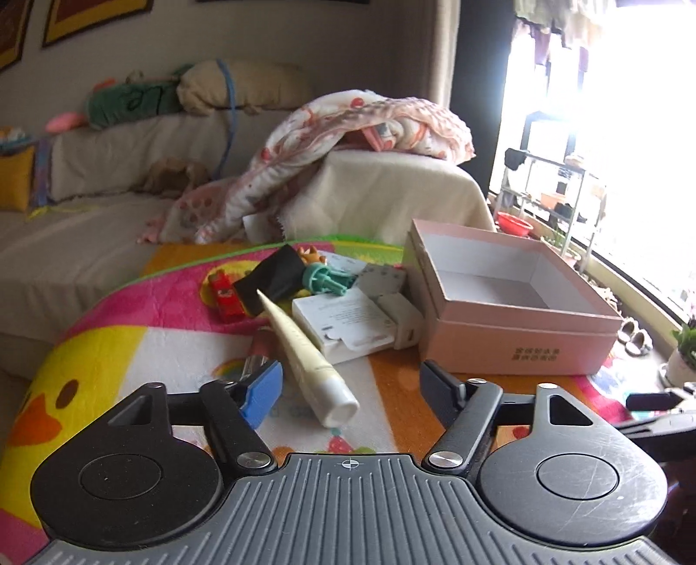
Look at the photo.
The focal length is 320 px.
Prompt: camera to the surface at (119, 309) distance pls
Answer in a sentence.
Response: It's roughly 268 mm from the lens.

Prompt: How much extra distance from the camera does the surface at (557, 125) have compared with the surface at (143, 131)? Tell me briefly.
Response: Something like 1328 mm.

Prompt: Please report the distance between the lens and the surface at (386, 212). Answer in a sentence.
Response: I'd say 491 mm.

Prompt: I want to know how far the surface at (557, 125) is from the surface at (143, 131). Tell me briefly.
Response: Estimated: 3023 mm.

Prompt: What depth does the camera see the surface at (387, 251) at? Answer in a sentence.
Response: That's 461 mm.

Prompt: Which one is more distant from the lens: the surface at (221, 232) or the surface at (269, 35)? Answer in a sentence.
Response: The surface at (269, 35) is further away.

